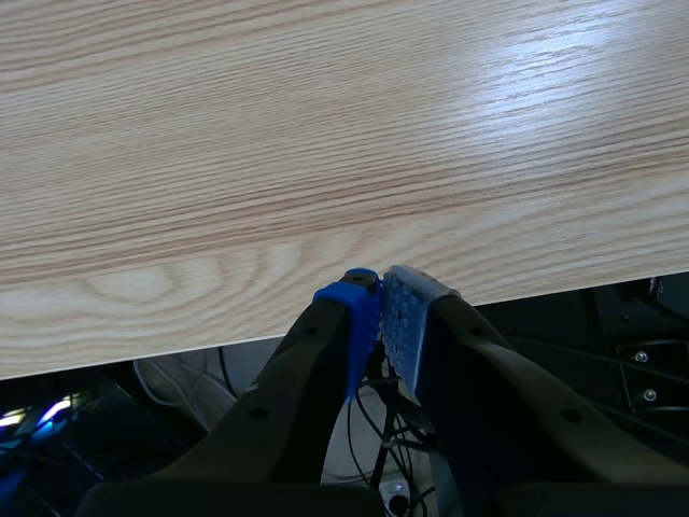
**distance camera the point at (x=453, y=67)
In centimeters, please.**
Roughly 15.9 centimetres.

**Need the camera-distance difference: the point at (x=295, y=289) minus the point at (x=433, y=299). In centimeters, please.**
Roughly 5.9 centimetres.

**How far away does the point at (x=87, y=374) sit from the point where this was shot (centimeters)?**
Roughly 83.7 centimetres.

**how far is the point at (x=110, y=343) from the point at (x=453, y=67) in real life
In centimeters, please.**
Roughly 17.0 centimetres.

**How much distance separates the camera from the point at (x=205, y=129) (centimeters)?**
Roughly 16.9 centimetres.

**Calculate the distance from the point at (x=205, y=129) to the point at (x=87, y=374). In centimeters, please.**
Roughly 85.6 centimetres.

